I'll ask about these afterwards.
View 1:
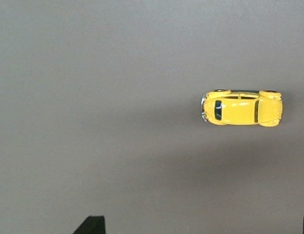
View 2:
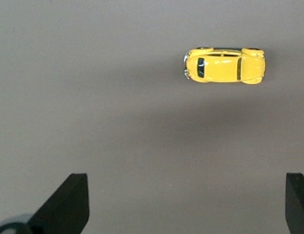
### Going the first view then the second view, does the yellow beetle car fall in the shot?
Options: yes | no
no

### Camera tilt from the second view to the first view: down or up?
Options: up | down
up

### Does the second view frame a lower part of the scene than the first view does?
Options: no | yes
yes

